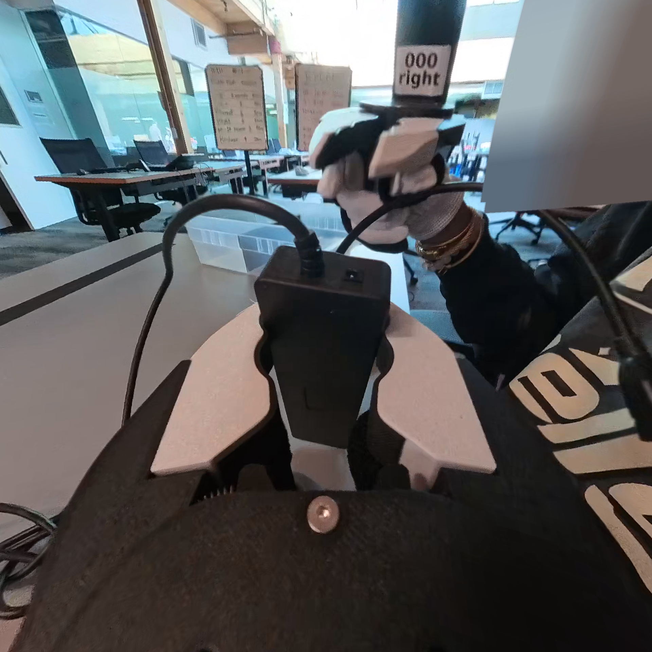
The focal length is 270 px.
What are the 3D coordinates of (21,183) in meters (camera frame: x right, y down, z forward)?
(-3.963, -1.859, 3.561)

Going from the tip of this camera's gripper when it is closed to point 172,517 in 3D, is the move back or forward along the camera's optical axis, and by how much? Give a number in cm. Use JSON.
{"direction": "back", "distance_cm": 9.4}

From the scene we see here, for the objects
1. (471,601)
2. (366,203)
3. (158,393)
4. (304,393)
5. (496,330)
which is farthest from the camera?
(496,330)

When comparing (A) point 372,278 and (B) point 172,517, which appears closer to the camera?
(B) point 172,517

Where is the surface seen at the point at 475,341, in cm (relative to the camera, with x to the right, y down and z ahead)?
(20.2, 2.1, 37.1)

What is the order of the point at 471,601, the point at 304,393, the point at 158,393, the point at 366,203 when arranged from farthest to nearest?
the point at 366,203, the point at 304,393, the point at 158,393, the point at 471,601

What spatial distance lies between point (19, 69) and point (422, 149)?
246.32 inches

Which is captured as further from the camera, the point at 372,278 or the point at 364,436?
the point at 364,436

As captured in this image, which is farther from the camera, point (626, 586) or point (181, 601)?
point (626, 586)

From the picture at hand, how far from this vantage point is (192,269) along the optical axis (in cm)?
55.4

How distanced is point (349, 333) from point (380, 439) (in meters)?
0.04

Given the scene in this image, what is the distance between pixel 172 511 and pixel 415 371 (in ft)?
0.23

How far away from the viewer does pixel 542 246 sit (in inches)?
113.38

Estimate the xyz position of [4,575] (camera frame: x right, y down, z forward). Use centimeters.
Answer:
(-18.1, 14.0, 15.4)

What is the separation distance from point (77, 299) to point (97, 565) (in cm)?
54.9

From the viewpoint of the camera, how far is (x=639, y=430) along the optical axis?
5.83 inches

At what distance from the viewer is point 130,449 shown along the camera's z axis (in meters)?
0.06

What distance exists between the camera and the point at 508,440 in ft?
0.22

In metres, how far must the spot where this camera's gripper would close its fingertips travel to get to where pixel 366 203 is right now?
0.12

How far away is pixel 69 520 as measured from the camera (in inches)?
2.06

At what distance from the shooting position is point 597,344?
0.669ft

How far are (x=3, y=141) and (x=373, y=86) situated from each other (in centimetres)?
550.5

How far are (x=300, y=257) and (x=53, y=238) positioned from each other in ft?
15.58

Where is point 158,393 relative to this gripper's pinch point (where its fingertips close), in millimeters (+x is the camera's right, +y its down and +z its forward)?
(-48, 29, -65)

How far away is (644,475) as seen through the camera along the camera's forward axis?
0.488 feet

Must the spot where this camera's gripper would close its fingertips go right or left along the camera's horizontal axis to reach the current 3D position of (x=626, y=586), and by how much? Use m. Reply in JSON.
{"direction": "right", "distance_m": 0.156}

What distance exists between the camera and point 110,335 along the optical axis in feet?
1.18
